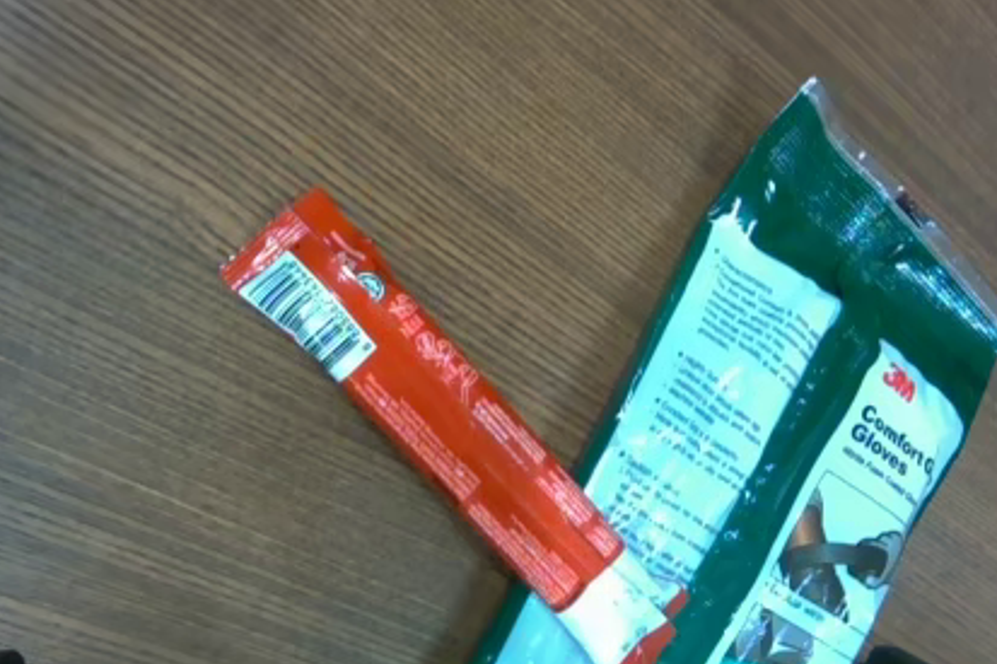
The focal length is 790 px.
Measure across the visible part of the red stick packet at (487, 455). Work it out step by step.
Physical span ≈ 16.1 cm
Opposite edges: (265, 227), (667, 641)
Span in pixels = √((667 - 265)² + (641 - 227)²) = 577 px
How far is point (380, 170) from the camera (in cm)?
20.0
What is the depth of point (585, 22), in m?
0.22
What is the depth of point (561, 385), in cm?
22.5
